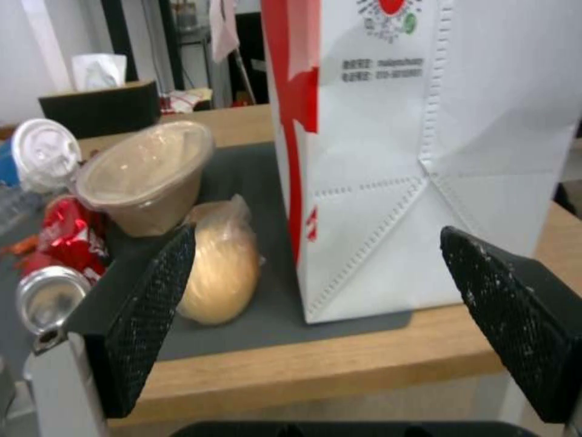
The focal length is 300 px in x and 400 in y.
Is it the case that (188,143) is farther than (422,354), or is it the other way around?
(188,143)

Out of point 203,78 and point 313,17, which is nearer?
point 313,17

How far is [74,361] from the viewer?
6.4 cm

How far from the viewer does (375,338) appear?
0.244 m

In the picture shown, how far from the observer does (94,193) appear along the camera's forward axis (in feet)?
1.054

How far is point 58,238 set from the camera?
30.8 centimetres

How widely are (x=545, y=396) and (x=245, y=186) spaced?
412mm

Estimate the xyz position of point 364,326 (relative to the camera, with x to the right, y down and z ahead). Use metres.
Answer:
(0.061, 0.068, 0.253)

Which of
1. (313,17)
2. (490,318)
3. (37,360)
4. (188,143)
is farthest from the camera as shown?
(188,143)

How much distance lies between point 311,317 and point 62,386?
0.663ft

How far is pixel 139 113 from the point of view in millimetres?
703

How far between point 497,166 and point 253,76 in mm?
2654

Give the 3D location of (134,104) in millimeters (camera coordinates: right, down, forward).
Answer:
(-379, -208, 694)

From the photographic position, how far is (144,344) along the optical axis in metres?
0.083

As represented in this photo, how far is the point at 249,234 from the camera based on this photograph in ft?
0.913

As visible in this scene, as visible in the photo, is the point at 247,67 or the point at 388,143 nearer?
the point at 388,143

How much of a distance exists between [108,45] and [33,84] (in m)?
0.255

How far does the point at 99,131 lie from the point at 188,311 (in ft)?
2.042

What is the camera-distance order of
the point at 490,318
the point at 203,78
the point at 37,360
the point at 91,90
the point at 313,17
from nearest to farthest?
the point at 37,360 → the point at 490,318 → the point at 313,17 → the point at 91,90 → the point at 203,78

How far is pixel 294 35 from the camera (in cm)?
19.0

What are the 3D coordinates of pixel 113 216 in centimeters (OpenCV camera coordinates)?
(-20.9, -0.3, 33.8)

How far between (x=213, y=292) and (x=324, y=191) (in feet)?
0.380

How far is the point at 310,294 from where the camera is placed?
0.790ft
